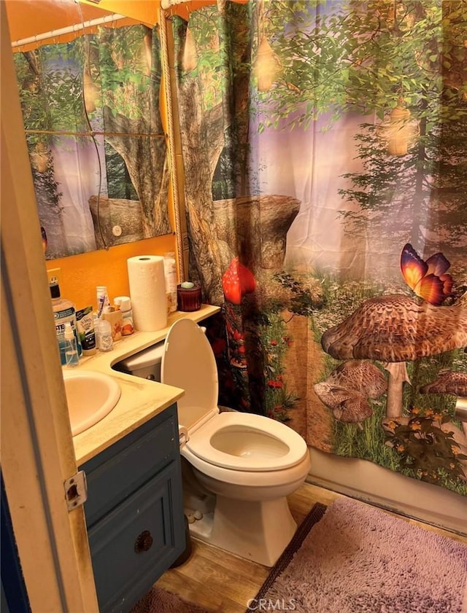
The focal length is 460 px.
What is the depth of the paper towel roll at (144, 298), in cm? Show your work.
Opposite edges: (144, 255), (151, 332)
Physical size ~ 30.1 cm
Size in pixels = sqrt((151 - 144)**2 + (332 - 255)**2) = 77 px
Distance = focal length * physical size / size in pixels = 460 * 30.1 / 77 = 179.8 cm
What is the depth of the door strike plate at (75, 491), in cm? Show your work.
Opposite edges: (83, 470), (70, 511)
Physical size ~ 6.4 cm
Size in pixels = sqrt((83 - 70)**2 + (511 - 470)**2) = 43 px
Distance = focal length * physical size / size in pixels = 460 * 6.4 / 43 = 68.5 cm
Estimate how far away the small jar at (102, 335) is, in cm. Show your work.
Opposite edges: (101, 318), (105, 352)
Physical size ~ 12.2 cm
Size in pixels = sqrt((105 - 101)**2 + (352 - 318)**2) = 34 px
Distance = focal length * physical size / size in pixels = 460 * 12.2 / 34 = 165.1 cm
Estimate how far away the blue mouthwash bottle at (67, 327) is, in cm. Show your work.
Opposite edges: (54, 278), (69, 364)
Physical size ~ 28.8 cm
Size in pixels = sqrt((69 - 54)**2 + (364 - 278)**2) = 87 px
Distance = focal length * physical size / size in pixels = 460 * 28.8 / 87 = 152.3 cm
